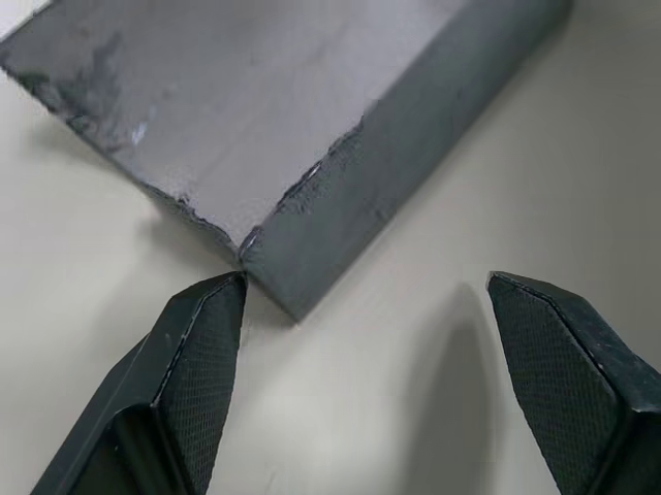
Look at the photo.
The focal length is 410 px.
Q1. how far behind the point at (x=174, y=309), depth-wise, is the point at (x=107, y=332)?
A) 36 mm B) 51 mm C) 72 mm
A1. A)

Q2. From this vantage point, how far off is the point at (x=430, y=443)?
A) 160 mm B) 92 mm
A2. B)

Q3. Tell me the distance from the viewpoint to the point at (x=447, y=228).
A) 242 mm B) 50 mm C) 23 mm D) 110 mm
A3. D)

